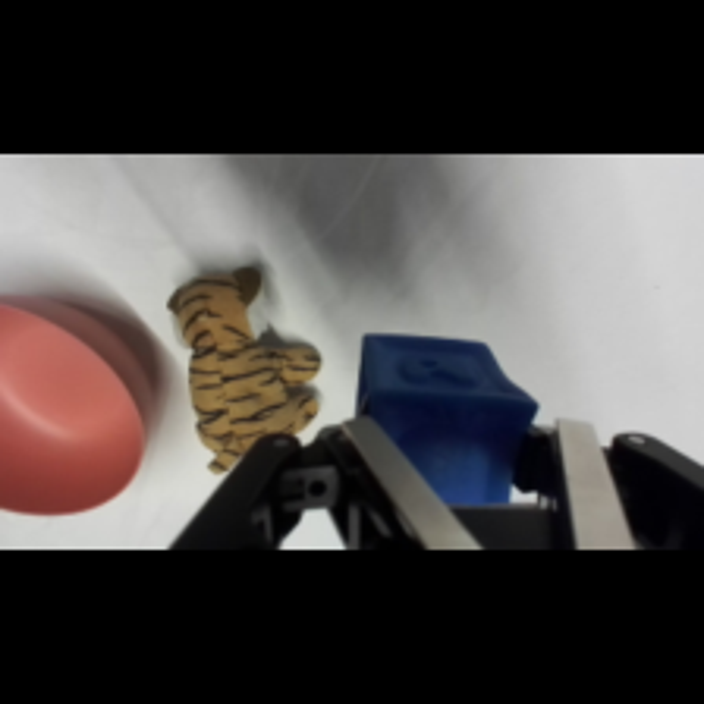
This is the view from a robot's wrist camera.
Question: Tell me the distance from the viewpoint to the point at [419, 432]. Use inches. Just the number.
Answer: 5

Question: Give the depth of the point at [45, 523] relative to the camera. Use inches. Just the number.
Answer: 15

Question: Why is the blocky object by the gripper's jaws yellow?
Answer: It's blue, not yellow.

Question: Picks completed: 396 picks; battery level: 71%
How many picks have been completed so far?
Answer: So far, 396 picks have been completed.

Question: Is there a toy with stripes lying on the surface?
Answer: Yes, a striped toy is lying on the surface.

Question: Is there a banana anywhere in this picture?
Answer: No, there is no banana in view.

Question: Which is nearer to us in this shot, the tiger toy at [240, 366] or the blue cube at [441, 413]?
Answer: blue cube

